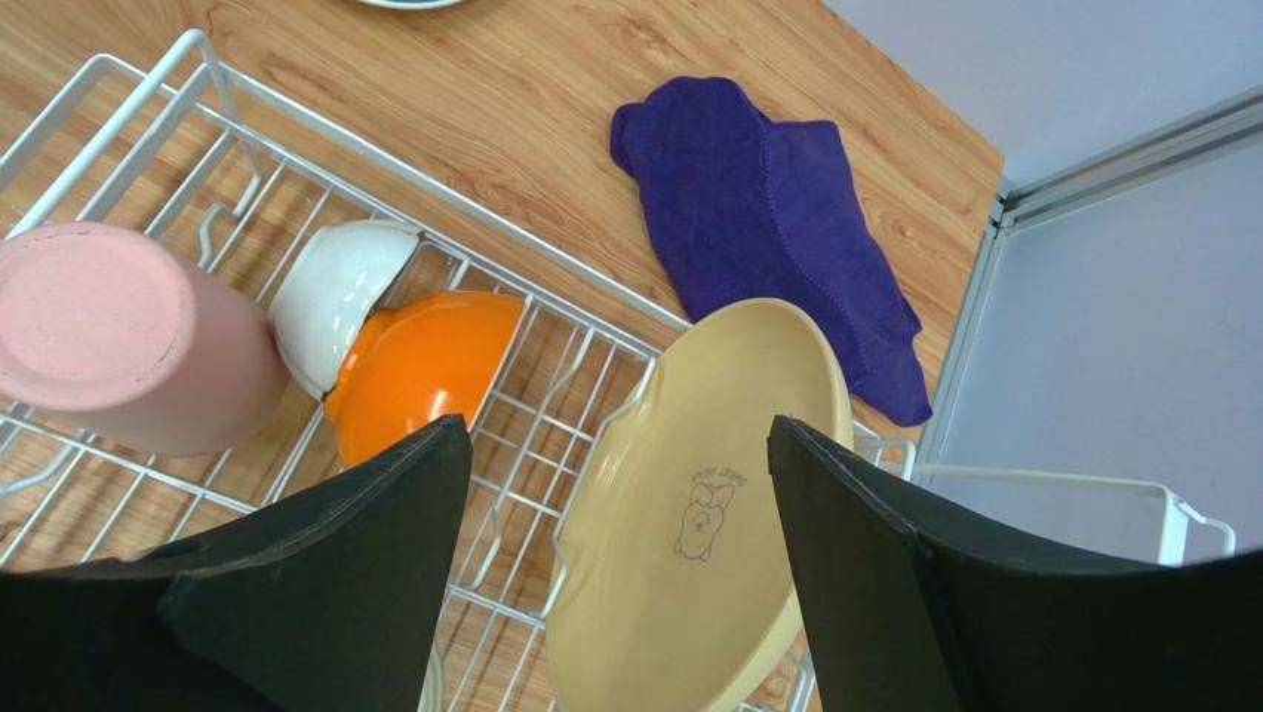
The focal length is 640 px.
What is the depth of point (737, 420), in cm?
29.9
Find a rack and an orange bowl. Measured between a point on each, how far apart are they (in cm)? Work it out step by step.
Rack: pixel (143, 155), depth: about 26.7 cm
Orange bowl: pixel (427, 352), depth: about 25.5 cm
Offset across the image: about 15.0 cm
Depth offset = 26.7 - 25.5 = 1.2 cm
Straight-line distance = sqrt(offset across the image^2 + depth offset^2) = sqrt(15.0^2 + 1.2^2) = 15.0 cm
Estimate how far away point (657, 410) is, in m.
0.353
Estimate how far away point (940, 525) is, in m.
0.081
